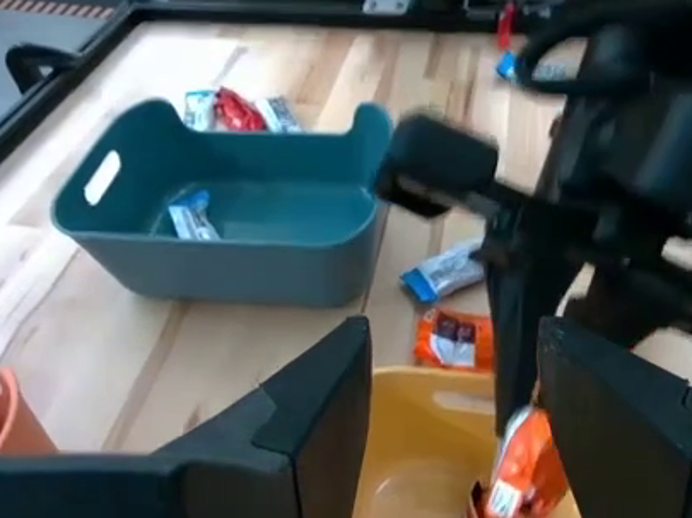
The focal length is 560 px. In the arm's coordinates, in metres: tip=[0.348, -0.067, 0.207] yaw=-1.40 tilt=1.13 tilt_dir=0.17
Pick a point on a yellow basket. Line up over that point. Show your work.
Yellow basket: pixel (429, 452)
Going straight down, the gripper lands: below the image
Gap right in the image ~ 0.002 m
Gap up in the image ~ 0.063 m
Image right, in the arm's axes = (cos(yaw), sin(yaw)) = (cos(-1.40), sin(-1.40)) = (0.170, -0.985)
Image up, in the arm's axes = (-sin(yaw), cos(yaw)) = (0.985, 0.170)
Move = gap right * image right + gap up * image up = 0.002 * (0.170, -0.985) + 0.063 * (0.985, 0.170) = (0.062, 0.009) m
Target = tip + move = (0.348, -0.067) + (0.062, 0.009) = (0.410, -0.058) m
Length of the move = sqrt(0.062**2 + 0.009**2) = 0.063 m
Lined up before moving (within 0.02 m)? 0.063 >= 0.02, so no
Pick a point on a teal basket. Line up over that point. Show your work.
Teal basket: pixel (296, 212)
Going straight down, the gripper lands: below the image
Gap right in the image ~ -0.097 m
Gap up in the image ~ 0.257 m
Image right, in the arm's axes = (cos(yaw), sin(yaw)) = (cos(-1.40), sin(-1.40)) = (0.170, -0.985)
Image up, in the arm's axes = (-sin(yaw), cos(yaw)) = (0.985, 0.170)
Move = gap right * image right + gap up * image up = -0.097 * (0.170, -0.985) + 0.257 * (0.985, 0.170) = (0.237, 0.139) m
Target = tip + move = (0.348, -0.067) + (0.237, 0.139) = (0.585, 0.072) m
Length of the move = sqrt(0.237**2 + 0.139**2) = 0.275 m
Lined up before moving (within 0.02 m)? 0.275 >= 0.02, so no
